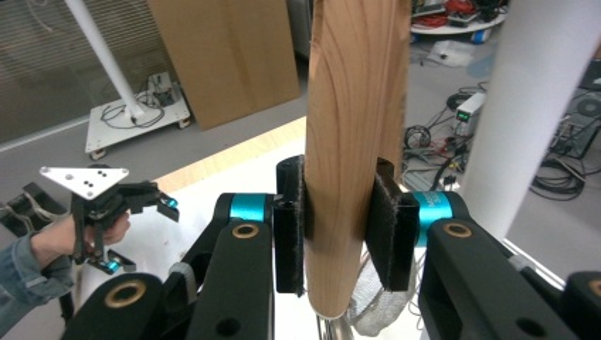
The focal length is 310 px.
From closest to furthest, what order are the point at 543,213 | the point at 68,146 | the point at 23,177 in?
the point at 543,213, the point at 23,177, the point at 68,146

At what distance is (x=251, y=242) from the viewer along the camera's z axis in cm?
6.6

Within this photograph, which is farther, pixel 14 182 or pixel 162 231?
pixel 14 182

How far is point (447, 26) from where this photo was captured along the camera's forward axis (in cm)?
242.2

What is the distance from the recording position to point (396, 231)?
0.079 metres

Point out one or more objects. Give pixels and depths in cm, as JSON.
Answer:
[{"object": "wooden handle", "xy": [357, 128], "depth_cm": 7.8}]

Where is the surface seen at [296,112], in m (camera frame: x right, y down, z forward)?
(-0.026, -0.373, 2.034)

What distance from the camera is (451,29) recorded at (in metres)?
2.368

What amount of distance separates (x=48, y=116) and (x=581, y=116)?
10.556 feet

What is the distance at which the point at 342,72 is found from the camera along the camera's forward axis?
0.072m

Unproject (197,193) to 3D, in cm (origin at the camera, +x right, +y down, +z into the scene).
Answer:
(-21.3, 5.0, 63.7)

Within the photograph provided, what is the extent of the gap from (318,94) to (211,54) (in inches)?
74.91

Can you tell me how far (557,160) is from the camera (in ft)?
4.468

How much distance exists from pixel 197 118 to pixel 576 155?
2.010m

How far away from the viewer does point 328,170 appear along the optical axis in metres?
0.084

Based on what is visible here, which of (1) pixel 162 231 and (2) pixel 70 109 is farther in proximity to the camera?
(2) pixel 70 109

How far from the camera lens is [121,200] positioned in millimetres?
445

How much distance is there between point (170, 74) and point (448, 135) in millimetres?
2012
